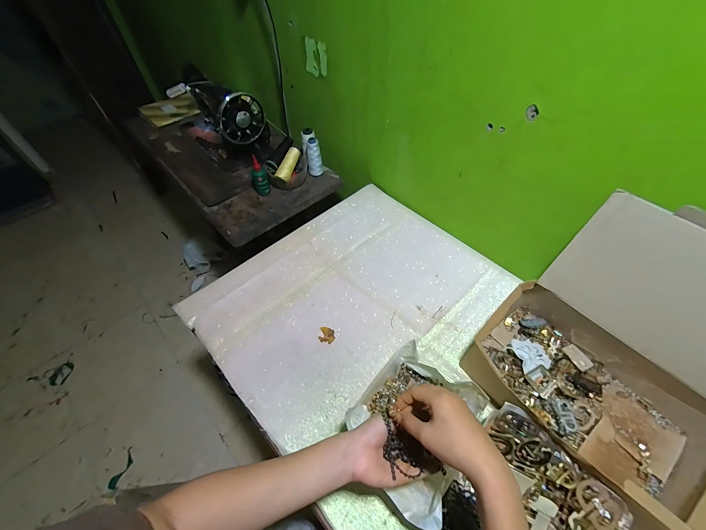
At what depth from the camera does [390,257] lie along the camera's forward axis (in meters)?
0.747

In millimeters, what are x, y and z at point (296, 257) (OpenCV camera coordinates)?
(-137, -18, 751)

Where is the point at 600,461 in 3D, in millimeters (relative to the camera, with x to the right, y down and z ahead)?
(381, 302, 475)

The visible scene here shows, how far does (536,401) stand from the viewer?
0.525 metres

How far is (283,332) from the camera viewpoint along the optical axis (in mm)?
649

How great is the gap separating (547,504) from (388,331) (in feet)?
1.130

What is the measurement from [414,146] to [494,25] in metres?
0.276

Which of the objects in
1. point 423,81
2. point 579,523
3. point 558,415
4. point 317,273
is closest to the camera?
point 579,523

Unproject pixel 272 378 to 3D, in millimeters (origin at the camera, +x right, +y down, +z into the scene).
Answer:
(-154, 215, 588)

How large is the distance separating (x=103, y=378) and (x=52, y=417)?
203 millimetres

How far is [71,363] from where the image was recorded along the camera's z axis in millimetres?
1329

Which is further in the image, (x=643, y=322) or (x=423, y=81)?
(x=423, y=81)

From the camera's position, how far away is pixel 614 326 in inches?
20.13

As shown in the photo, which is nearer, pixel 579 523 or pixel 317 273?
pixel 579 523

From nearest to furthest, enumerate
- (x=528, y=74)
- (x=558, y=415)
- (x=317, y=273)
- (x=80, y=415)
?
(x=528, y=74), (x=558, y=415), (x=317, y=273), (x=80, y=415)

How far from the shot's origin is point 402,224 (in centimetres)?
81.2

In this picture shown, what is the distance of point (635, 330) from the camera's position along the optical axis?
0.494 m

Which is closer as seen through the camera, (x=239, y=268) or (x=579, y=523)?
(x=579, y=523)

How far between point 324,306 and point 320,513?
354mm

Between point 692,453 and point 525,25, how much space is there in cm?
68.8

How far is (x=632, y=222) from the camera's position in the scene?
46.4 cm

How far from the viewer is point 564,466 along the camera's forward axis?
0.415 m

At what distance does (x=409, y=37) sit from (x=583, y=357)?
0.677m
